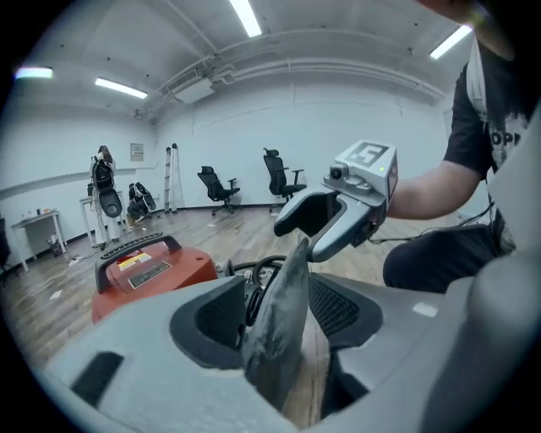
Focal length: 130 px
Which object has the greater depth, pixel x=266, y=260 or pixel x=308, y=167?
Answer: pixel x=308, y=167
Which object has the greater depth, pixel x=336, y=194 or pixel x=337, y=136?
Answer: pixel x=337, y=136
Which object has the greater depth, pixel x=210, y=208 or pixel x=297, y=134?
Answer: pixel x=210, y=208
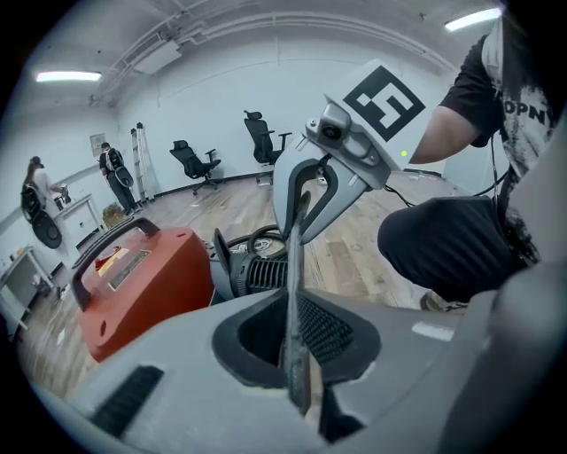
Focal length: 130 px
Which object has the greater depth, the inlet at x=261, y=274 or pixel x=312, y=121?
Answer: the inlet at x=261, y=274
Which object has the greater depth, pixel x=391, y=145 or pixel x=243, y=281?
Answer: pixel x=243, y=281
Which object has the greater depth, pixel x=279, y=282 or pixel x=334, y=136?
Answer: pixel x=279, y=282
